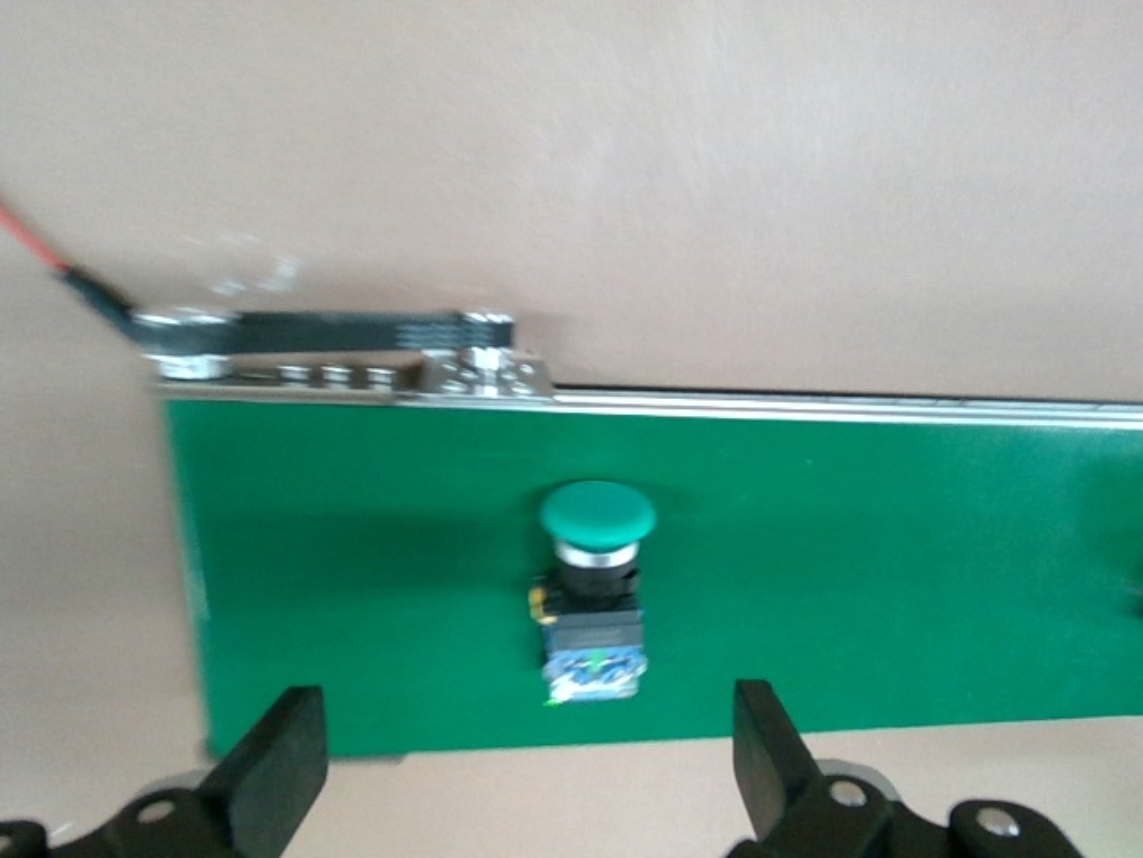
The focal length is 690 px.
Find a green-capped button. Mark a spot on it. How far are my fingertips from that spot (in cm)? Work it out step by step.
Where the fingertips would meet: at (533, 698), depth ≈ 16.4 cm
Green-capped button: at (593, 513), depth ≈ 24.6 cm
Ahead = object depth - fingertip depth = 24.6 - 16.4 = 8.2 cm
Right of the fingertips ≈ 1.6 cm
Down from the fingertips ≈ -3.5 cm
Total distance = sqrt(ahead^2 + right^2 + down^2) = sqrt(8.2^2 + 1.6^2 + (-3.5)^2) = 9.1 cm
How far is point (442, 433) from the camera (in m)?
0.241
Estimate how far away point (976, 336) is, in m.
0.333
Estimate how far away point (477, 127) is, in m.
0.273
